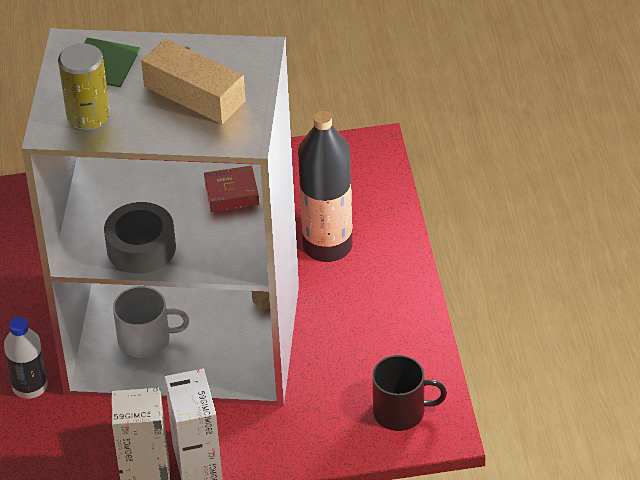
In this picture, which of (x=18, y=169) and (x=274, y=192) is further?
(x=18, y=169)

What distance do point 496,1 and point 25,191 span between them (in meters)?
1.73

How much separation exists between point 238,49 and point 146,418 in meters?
0.59

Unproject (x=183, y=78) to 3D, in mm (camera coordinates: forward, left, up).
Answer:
(3597, 204, 241)

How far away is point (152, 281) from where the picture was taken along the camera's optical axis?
148.91 inches

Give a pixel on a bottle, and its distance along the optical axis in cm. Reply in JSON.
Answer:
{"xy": [325, 191], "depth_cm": 406.8}

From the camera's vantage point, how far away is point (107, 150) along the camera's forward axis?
11.738 ft

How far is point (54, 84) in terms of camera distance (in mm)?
3678

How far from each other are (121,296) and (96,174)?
226 millimetres

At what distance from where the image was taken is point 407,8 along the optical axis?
5698mm

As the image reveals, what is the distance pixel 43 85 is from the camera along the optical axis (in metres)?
3.68

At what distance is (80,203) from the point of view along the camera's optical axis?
12.798 feet

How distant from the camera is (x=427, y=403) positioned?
12.946 feet

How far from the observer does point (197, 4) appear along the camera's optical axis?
5.73m

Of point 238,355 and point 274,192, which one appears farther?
point 238,355

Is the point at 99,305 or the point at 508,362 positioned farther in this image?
the point at 508,362

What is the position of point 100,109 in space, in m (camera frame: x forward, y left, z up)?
(3.585, 0.327, 0.194)

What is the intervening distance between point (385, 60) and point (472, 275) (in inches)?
27.35
